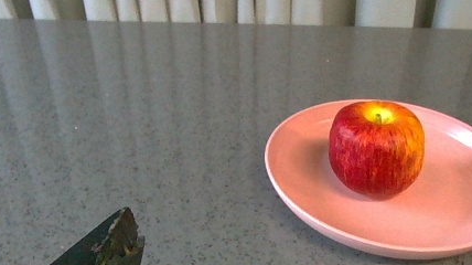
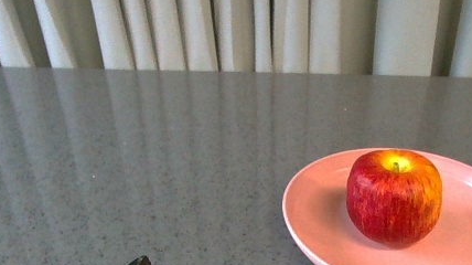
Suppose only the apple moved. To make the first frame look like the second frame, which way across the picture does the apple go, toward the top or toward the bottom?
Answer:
toward the bottom
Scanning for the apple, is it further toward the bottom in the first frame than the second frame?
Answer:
no
